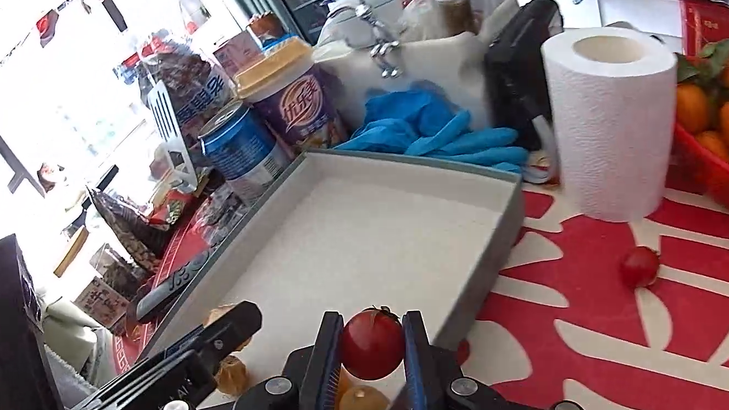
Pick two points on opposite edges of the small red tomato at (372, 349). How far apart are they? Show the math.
True size ≈ 2.6 cm
Opposite edges: (372, 307), (372, 381)
Apparent size = 381 - 307 = 74 px
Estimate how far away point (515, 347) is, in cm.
15.6
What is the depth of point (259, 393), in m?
0.07
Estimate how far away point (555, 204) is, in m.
0.20
